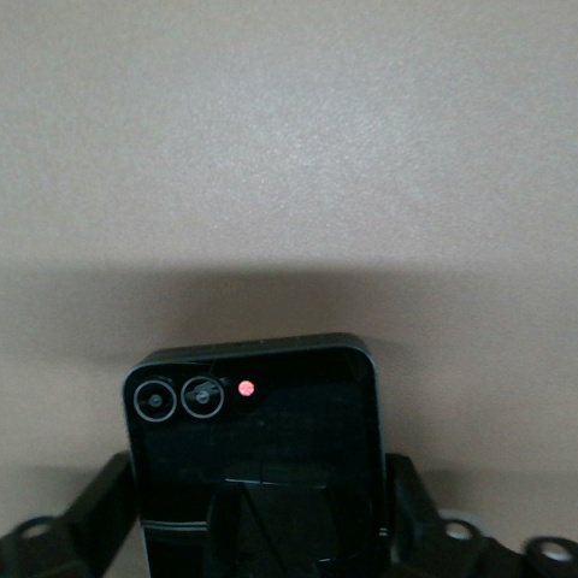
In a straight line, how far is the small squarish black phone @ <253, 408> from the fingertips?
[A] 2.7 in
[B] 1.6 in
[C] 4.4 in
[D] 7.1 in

[B]

